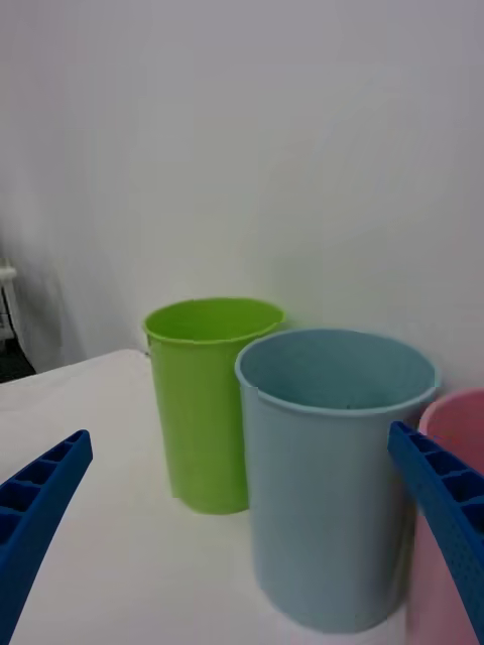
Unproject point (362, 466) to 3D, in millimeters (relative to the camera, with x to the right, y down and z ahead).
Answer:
(86, 97, 272)

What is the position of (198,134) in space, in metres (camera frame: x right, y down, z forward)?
(-0.057, -0.276, 0.568)

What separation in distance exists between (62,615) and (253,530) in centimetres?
19.1

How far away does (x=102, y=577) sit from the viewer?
0.393 metres

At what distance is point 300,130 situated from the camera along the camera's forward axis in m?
0.422

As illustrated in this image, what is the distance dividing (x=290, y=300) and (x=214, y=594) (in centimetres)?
32.6

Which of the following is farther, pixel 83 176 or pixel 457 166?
pixel 83 176

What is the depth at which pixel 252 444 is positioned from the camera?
326 millimetres

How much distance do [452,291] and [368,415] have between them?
0.151 metres

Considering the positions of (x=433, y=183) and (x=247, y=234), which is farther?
(x=247, y=234)

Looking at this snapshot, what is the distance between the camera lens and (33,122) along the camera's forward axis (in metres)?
1.254

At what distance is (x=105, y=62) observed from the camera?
2.458 feet

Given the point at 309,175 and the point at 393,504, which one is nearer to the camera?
the point at 393,504

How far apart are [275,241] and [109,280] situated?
26.39 inches

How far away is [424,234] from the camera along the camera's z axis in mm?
342

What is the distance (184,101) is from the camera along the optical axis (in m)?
0.579

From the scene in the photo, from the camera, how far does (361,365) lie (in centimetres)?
39.9
